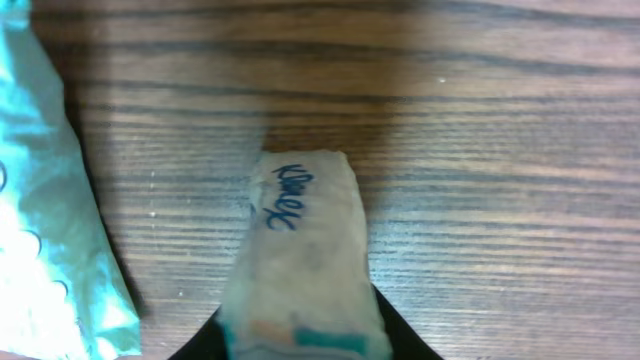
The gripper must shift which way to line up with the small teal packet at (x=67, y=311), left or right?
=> Left.
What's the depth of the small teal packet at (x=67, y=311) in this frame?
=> 8.7 cm.
